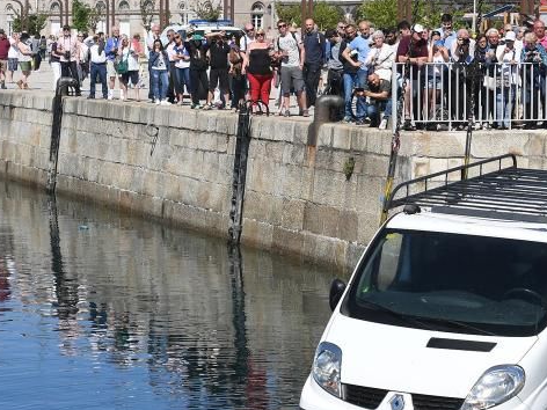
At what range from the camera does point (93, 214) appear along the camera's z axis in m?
35.9

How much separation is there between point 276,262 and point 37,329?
20.9 feet

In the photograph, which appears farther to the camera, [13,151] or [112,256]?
[13,151]

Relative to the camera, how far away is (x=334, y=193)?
26.6 metres

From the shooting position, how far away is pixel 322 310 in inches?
915

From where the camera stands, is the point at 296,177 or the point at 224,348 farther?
the point at 296,177

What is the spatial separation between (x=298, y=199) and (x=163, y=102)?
8967 mm

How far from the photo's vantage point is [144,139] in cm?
3476

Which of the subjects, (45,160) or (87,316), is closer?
(87,316)

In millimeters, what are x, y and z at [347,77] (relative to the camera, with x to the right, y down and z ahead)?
(1127, -1962, 27470)

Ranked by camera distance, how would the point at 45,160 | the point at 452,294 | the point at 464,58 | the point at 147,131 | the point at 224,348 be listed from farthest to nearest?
1. the point at 45,160
2. the point at 147,131
3. the point at 464,58
4. the point at 224,348
5. the point at 452,294

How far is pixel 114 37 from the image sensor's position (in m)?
39.1

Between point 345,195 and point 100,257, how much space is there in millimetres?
5072

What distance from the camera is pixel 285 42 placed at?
3213 centimetres

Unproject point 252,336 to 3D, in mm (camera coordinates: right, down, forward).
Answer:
(-260, 1595, 21764)

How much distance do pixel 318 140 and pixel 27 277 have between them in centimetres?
488

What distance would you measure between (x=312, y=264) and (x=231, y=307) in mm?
3502

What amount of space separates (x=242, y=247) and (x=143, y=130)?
5.83m

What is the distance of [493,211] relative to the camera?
42.1ft

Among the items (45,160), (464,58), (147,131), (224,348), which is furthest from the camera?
(45,160)

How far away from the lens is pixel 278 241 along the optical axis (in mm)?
28554

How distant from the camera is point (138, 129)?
35.1 meters

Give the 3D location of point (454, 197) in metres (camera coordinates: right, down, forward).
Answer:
(1.36, -0.06, 13.37)
